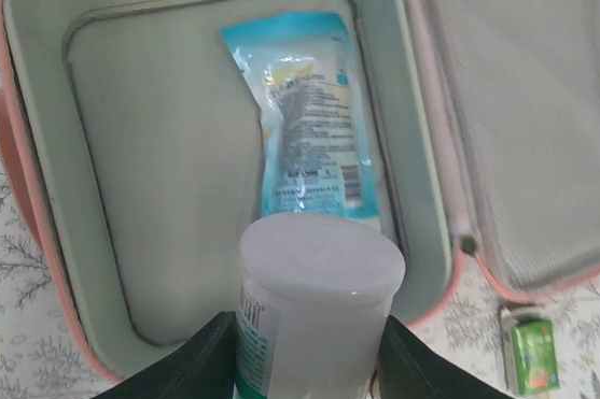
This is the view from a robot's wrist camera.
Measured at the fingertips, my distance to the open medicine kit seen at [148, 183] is 223mm.
